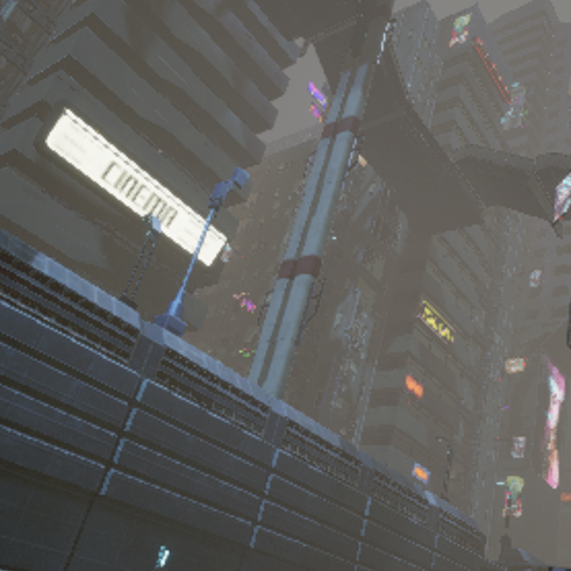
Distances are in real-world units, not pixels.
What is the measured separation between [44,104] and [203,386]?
17777 mm

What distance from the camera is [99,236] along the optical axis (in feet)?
112

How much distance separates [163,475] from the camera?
66.9 ft

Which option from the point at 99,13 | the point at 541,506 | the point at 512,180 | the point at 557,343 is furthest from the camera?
the point at 557,343

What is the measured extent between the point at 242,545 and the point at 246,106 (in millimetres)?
29425

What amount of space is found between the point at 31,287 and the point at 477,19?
61.3m

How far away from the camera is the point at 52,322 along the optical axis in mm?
19344

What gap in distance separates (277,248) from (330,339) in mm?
12957

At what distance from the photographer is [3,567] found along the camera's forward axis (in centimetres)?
1717

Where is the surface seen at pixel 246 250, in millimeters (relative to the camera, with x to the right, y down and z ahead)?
(-2907, -2741, 59641)

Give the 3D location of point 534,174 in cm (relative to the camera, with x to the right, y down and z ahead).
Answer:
(1651, -721, 4200)

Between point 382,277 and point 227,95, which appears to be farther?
point 382,277

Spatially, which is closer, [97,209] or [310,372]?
[97,209]

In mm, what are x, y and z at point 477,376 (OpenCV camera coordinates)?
(18182, 8641, 59371)

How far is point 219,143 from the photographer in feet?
140

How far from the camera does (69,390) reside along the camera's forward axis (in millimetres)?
18812

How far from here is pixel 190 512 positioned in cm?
2081

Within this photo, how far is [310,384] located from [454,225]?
1758 centimetres

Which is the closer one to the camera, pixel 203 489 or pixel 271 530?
pixel 203 489

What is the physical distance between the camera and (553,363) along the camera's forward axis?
74.5 meters

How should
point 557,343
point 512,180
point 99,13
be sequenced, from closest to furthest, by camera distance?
point 99,13, point 512,180, point 557,343

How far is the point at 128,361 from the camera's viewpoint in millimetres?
20788

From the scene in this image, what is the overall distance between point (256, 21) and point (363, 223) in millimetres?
15369
